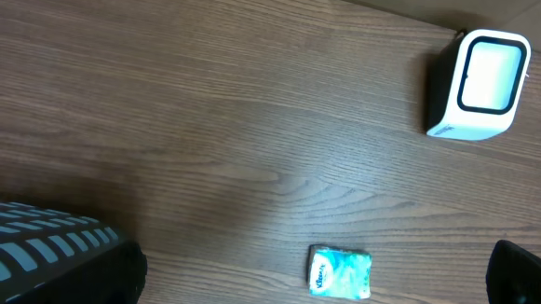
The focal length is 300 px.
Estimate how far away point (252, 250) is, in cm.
37.9
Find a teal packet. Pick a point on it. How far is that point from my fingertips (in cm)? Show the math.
Where the fingertips would meet: at (296, 259), depth ≈ 9.5 cm
Teal packet: at (340, 267), depth ≈ 36.3 cm
Ahead = object depth − fingertip depth = 36.3 − 9.5 = 26.8 cm
Right of the fingertips ≈ 5.0 cm
Down from the fingertips ≈ 10.4 cm
Straight-line distance = √(ahead² + right² + down²) = √(26.8² + 5.0² + 10.4²) = 29.2 cm
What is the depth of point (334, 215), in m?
0.39
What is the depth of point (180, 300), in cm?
36.5
